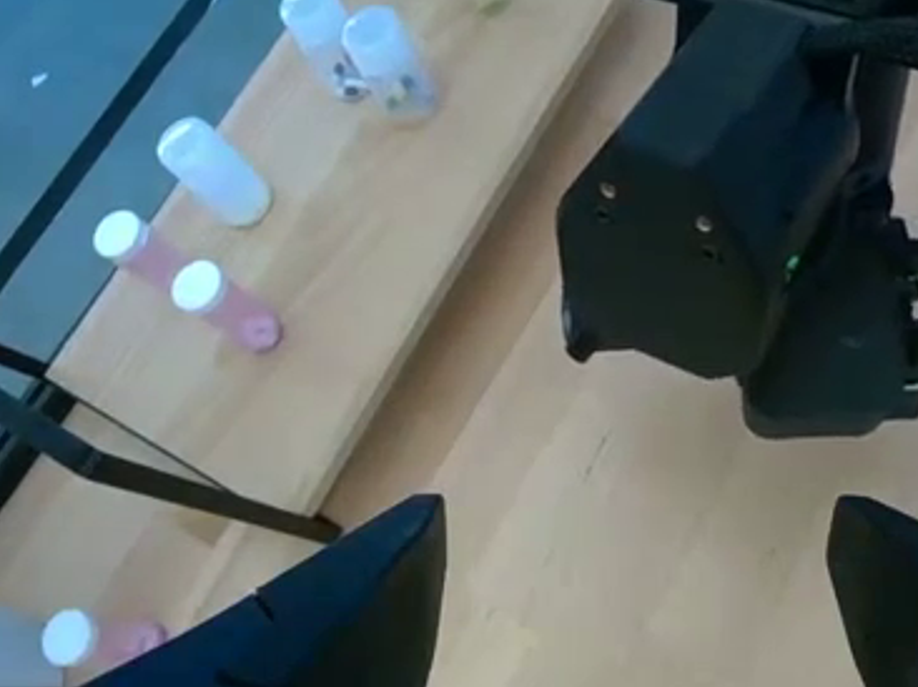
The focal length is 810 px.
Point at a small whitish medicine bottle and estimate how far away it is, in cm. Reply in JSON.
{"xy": [206, 161], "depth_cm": 43.2}
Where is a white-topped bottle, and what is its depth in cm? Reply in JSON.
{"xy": [206, 294], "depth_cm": 39.0}
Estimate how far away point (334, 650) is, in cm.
7.0
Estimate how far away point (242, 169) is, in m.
0.453
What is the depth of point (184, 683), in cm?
6.0
